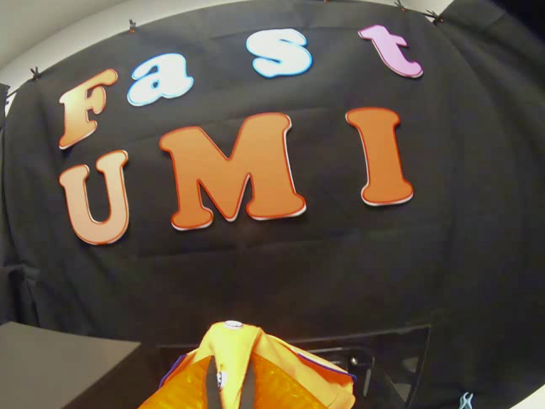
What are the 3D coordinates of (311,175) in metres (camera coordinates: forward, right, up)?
(0.732, 0.106, 0.090)

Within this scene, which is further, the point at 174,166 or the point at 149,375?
the point at 174,166

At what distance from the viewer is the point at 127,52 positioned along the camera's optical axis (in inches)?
30.36

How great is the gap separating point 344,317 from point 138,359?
60.7cm

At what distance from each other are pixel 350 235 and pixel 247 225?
0.945 feet

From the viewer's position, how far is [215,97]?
2.460ft

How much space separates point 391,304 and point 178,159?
808 millimetres

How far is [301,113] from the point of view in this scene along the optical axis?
0.737 meters

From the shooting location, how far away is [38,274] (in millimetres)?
690

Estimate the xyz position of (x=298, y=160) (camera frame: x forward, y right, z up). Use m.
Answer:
(0.733, 0.073, 0.138)

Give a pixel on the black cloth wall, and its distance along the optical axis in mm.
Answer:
(272, 269), 729 mm

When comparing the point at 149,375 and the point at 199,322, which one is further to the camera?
the point at 199,322

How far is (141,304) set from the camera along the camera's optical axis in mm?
736

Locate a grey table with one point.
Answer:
(22,377)

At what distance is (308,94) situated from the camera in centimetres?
74.1

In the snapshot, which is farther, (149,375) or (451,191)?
(451,191)

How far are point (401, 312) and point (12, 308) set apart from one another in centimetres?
135.9

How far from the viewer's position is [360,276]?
72.3 centimetres

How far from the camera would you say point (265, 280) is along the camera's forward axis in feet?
2.389
